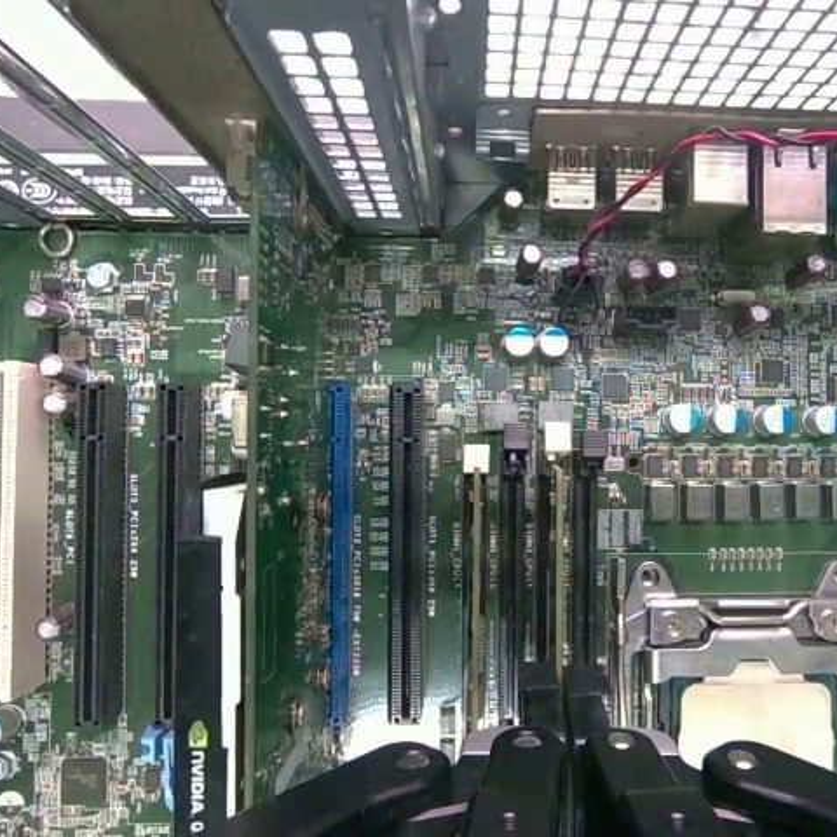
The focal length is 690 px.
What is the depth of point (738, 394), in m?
0.198
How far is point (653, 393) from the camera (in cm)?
19.7
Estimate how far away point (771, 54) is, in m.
0.139
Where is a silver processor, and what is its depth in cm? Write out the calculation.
Pixel: (754, 715)
Edges: (681, 714), (831, 716)
Apparent span = sqrt((831 - 681)^2 + (716 - 714)^2) = 150 px
Physical span ≈ 4.2 cm
Distance = focal length * physical span / apparent span = 690 * 4.2 / 150 = 19.3 cm
